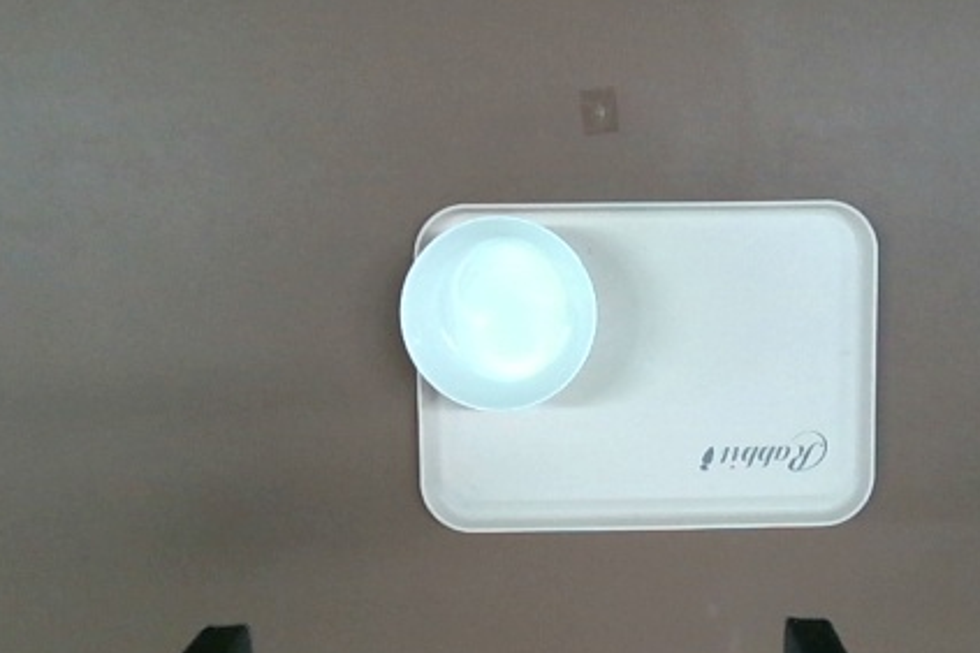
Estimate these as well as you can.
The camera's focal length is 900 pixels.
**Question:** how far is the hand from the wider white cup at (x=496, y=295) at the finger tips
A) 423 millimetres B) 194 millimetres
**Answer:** A

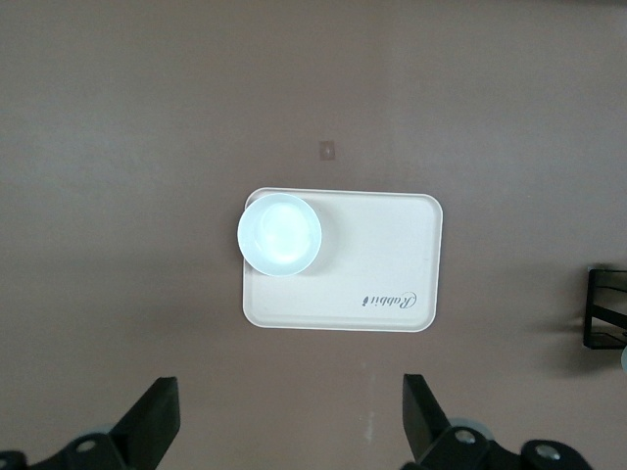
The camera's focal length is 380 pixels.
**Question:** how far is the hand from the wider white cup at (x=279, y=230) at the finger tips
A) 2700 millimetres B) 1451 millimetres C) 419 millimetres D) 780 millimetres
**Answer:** C

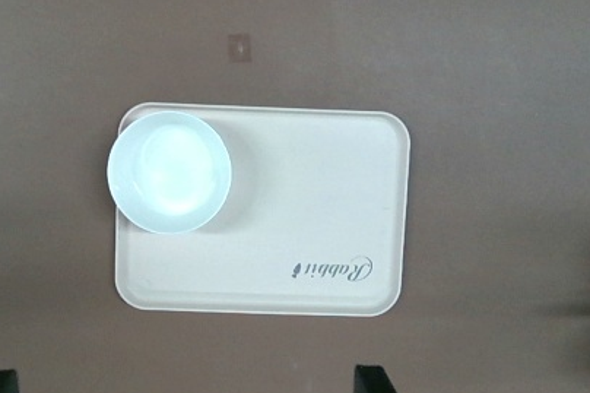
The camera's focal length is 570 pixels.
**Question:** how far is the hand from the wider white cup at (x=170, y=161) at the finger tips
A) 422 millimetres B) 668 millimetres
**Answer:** A

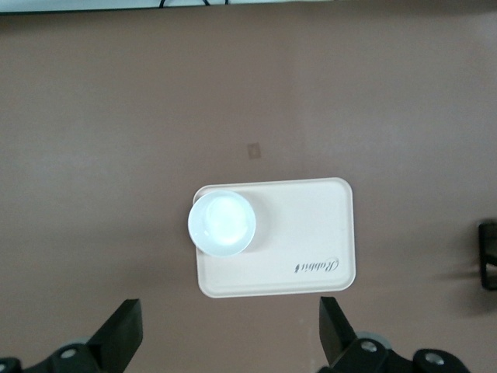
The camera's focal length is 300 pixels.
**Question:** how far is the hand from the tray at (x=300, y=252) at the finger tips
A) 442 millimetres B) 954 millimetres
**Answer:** A

